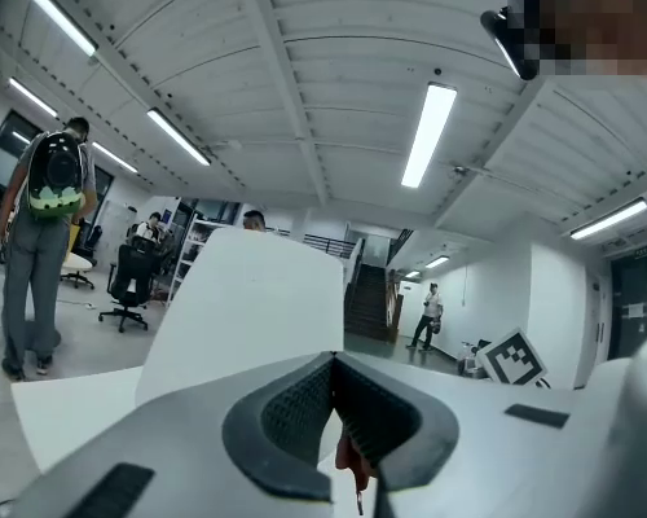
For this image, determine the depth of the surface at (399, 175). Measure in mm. roughly 2483 millimeters
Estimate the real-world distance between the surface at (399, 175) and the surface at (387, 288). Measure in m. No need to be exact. roughly 3.30 meters
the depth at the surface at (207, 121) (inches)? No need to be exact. roughly 86 inches
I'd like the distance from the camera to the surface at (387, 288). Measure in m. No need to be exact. roughly 5.06 meters
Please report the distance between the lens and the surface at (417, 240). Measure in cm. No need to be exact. roughly 419 centimeters
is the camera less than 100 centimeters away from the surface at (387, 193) nope
